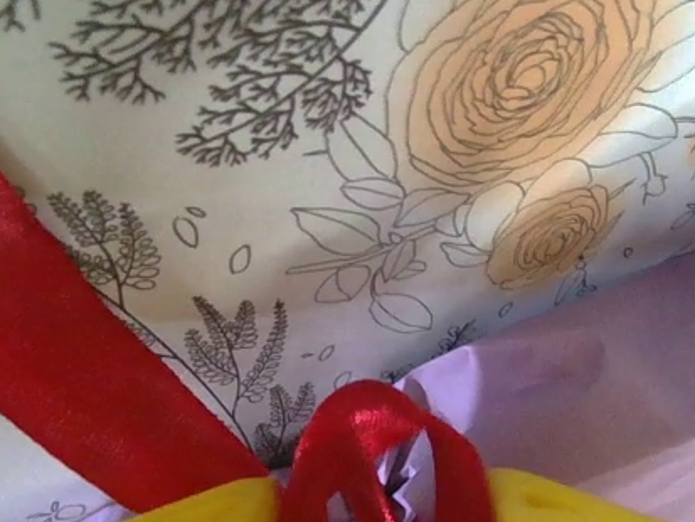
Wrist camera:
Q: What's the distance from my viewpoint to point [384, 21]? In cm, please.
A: It's about 7.2 centimetres away.
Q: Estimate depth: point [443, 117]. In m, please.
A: Maybe 0.087 metres.
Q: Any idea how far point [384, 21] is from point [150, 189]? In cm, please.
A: Somewhere around 3.3 centimetres.
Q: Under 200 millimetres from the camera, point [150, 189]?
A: yes
